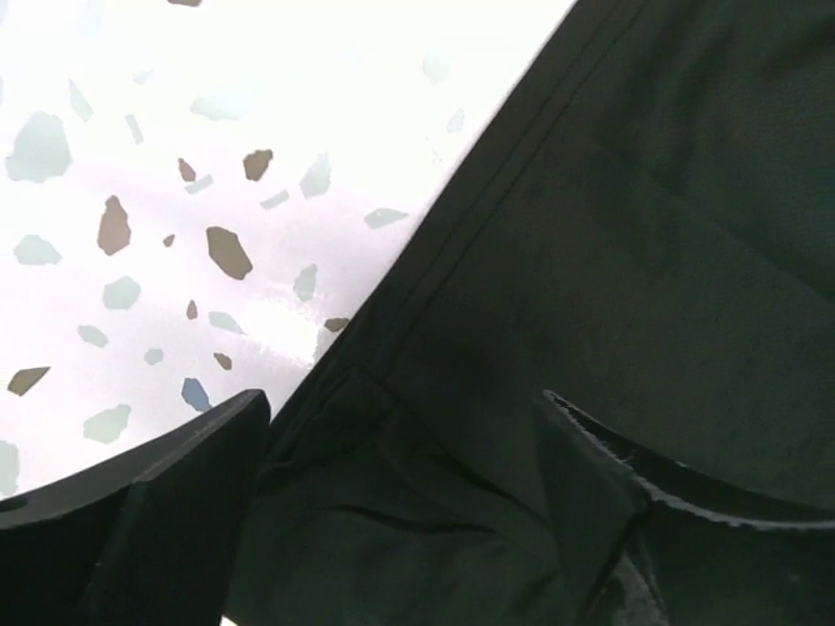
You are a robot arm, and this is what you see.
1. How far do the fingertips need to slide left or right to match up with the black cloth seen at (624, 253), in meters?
Close to 0.078 m right.
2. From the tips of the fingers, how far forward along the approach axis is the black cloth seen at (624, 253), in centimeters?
5.5 cm in the pointing direction.
